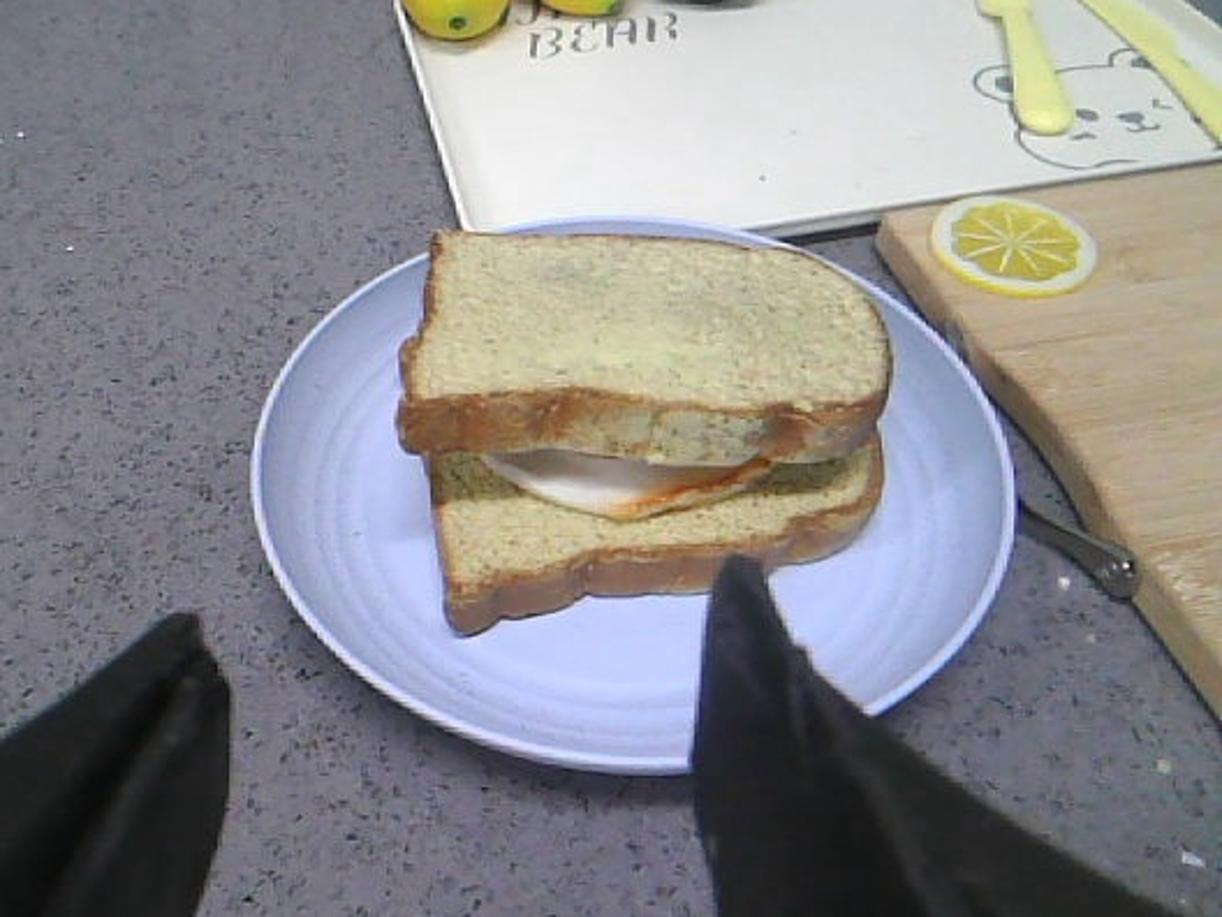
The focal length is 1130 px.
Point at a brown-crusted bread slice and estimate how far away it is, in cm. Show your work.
Position in the image: (658, 348)
Edge pixels: (411, 339), (889, 358)
Span in the image = √((889 − 411)² + (358 − 339)²) = 478 px
True span ≈ 13.8 cm
Distance from the camera = focal length × true span / span in the image = 1130 × 13.8 / 478 = 32.6 cm
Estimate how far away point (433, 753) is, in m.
0.309
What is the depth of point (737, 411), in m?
0.307
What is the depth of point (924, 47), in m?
0.561
